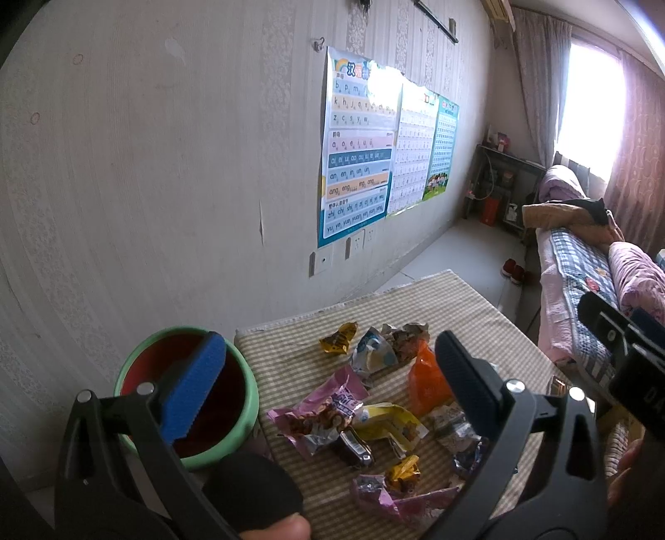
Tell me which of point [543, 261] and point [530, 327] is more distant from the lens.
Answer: point [543, 261]
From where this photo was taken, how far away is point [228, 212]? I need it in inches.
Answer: about 20.0 inches
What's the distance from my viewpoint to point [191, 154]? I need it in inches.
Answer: about 15.3 inches
